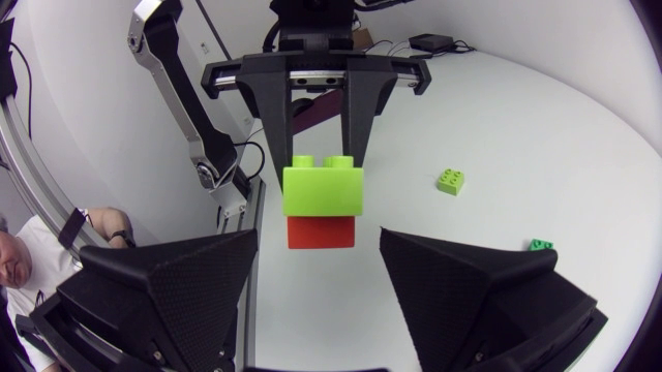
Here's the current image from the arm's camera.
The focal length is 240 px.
estimated depth of the surface at x=288, y=39 (centimetres): 13.1
estimated depth of the red brick at x=320, y=231 (centimetres): 10.4
estimated depth of the surface at x=304, y=206 (centimetres): 9.0
estimated depth of the surface at x=473, y=60 (centimetres): 64.4
estimated depth of the surface at x=491, y=78 (centimetres): 50.8
